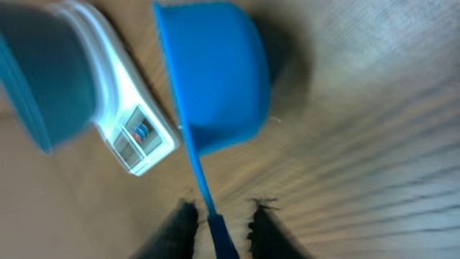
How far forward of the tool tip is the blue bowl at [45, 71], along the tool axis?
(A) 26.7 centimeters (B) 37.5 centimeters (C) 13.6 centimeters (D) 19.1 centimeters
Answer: (C)
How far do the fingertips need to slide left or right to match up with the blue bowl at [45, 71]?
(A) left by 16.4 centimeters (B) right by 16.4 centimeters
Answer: (A)
